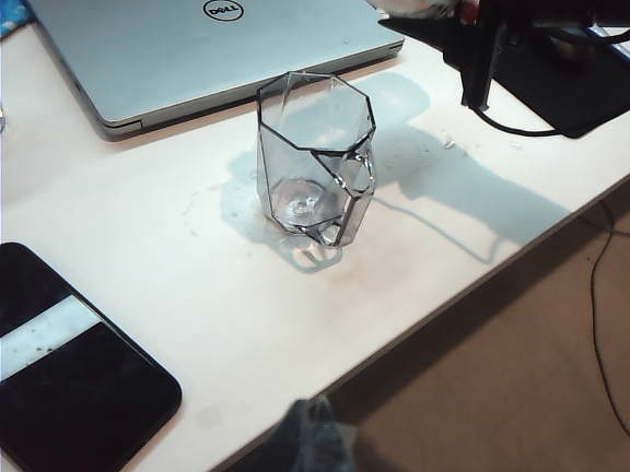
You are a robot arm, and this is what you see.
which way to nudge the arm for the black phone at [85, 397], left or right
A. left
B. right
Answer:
A
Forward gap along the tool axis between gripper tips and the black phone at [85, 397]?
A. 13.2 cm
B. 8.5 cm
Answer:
A
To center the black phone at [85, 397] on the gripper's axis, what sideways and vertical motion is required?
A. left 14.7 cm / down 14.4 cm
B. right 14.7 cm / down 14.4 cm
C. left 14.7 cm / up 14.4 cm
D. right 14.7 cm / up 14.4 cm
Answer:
A
